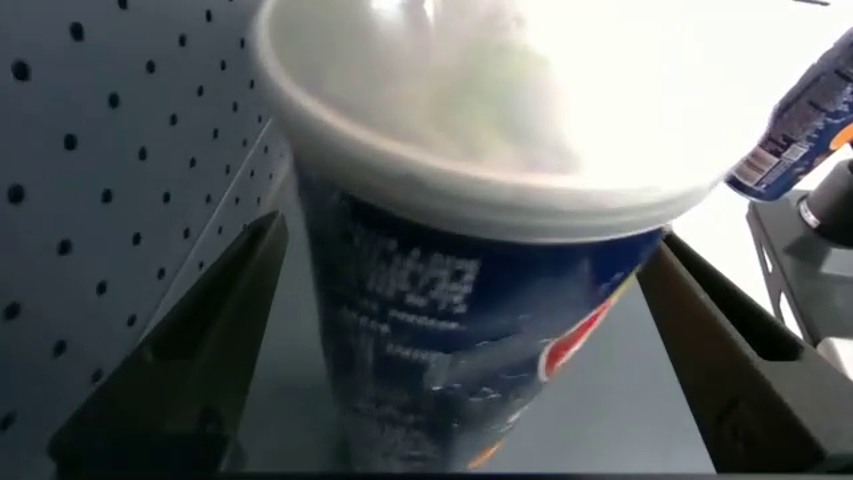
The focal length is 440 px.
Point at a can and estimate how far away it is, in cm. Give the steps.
Location: (809, 131)
Edges: (781, 100), (838, 150)
Size in the image = √((838 - 781)² + (150 - 100)²) = 76 px
Physical size ≈ 6.4 cm
Depth = focal length · physical size / size in the image = 440 · 6.4 / 76 = 37.1 cm
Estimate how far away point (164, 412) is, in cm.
6.8
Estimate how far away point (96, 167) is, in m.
0.174
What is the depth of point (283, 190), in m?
0.348
